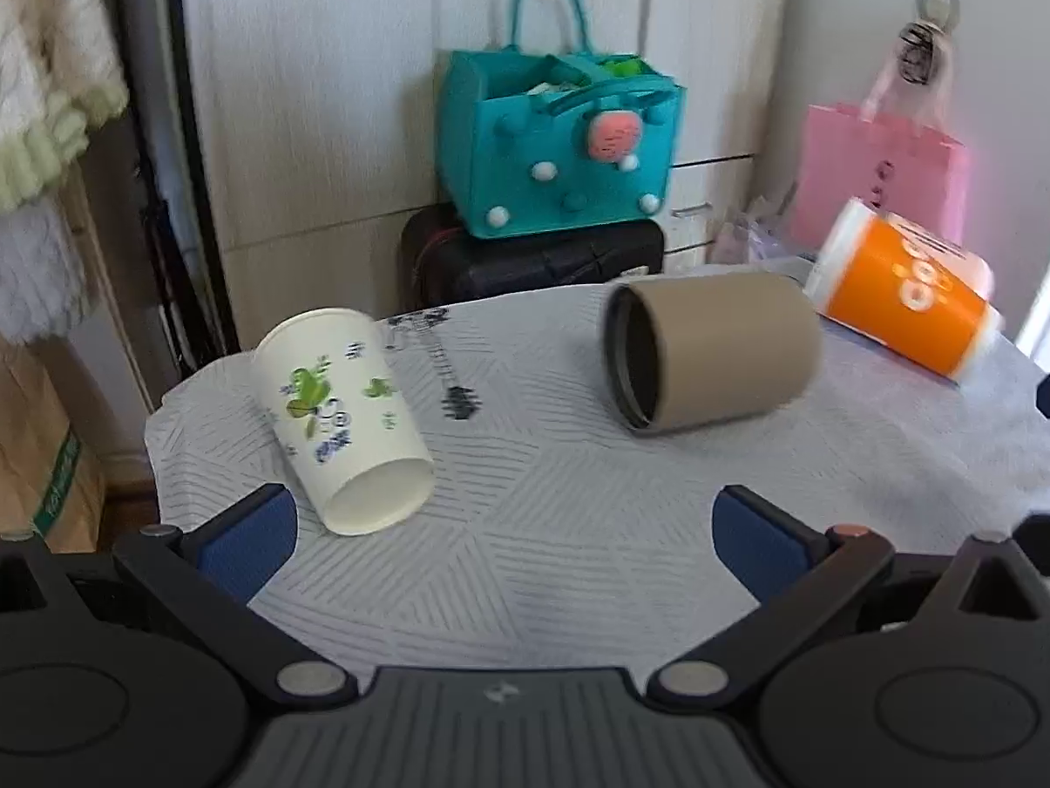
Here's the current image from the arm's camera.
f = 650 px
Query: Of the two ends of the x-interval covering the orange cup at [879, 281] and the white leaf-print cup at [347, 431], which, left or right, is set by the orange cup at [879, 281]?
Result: right
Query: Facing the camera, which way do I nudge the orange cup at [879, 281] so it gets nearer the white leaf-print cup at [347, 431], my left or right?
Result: right
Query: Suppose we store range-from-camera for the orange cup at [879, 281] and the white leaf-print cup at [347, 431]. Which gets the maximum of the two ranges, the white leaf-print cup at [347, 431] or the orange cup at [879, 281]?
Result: the orange cup
